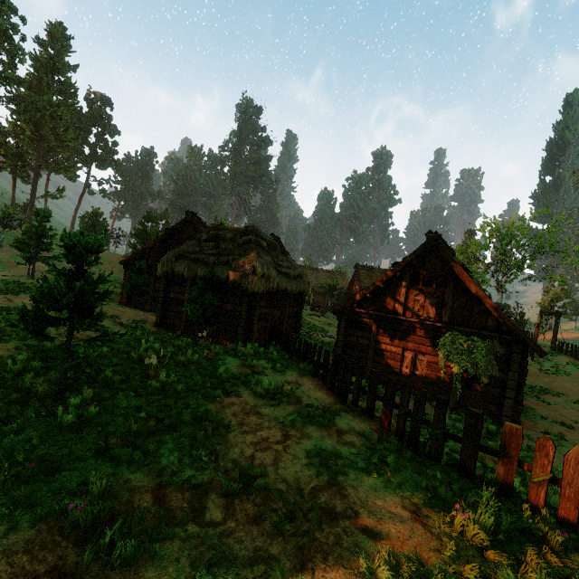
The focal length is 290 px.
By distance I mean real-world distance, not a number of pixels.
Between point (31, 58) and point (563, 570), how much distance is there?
229ft

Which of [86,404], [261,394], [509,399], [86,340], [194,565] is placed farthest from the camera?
[509,399]

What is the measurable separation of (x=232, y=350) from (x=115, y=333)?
227 inches

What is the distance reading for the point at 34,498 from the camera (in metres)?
3.69

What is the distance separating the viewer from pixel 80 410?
5.51m

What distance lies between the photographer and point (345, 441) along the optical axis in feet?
20.0

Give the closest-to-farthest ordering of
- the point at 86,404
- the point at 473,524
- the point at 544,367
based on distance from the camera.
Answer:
the point at 473,524
the point at 86,404
the point at 544,367

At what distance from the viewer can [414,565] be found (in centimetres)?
336

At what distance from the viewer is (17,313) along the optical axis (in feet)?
19.0

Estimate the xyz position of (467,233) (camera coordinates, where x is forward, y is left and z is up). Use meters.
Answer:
(70.75, -43.44, 13.60)

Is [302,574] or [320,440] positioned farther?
[320,440]

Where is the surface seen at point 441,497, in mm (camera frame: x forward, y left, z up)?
(4664, -2456, -3345)

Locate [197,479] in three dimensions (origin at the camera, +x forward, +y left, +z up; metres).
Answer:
(4.45, 1.41, -2.91)

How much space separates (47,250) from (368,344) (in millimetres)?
27286

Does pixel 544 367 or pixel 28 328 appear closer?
pixel 28 328

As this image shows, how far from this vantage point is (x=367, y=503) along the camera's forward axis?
168 inches

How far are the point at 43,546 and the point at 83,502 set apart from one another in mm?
502

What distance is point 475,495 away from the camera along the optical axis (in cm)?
477

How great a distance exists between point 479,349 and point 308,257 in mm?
65303

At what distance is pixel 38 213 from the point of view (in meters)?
24.2

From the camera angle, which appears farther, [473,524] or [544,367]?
[544,367]

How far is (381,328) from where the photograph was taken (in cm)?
1526

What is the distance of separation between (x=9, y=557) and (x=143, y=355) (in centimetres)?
672
